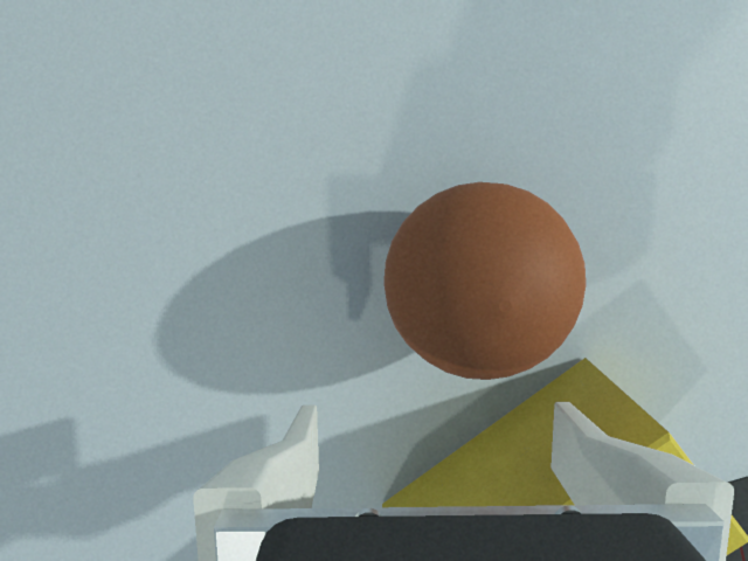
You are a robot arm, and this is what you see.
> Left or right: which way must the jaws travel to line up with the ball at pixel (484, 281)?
right
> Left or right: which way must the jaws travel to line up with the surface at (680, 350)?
right
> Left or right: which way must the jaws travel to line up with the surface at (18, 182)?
left
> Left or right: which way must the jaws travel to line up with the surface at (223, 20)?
left
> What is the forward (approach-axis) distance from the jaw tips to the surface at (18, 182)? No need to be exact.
approximately 2 inches
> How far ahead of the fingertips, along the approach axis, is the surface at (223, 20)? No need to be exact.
approximately 2 inches
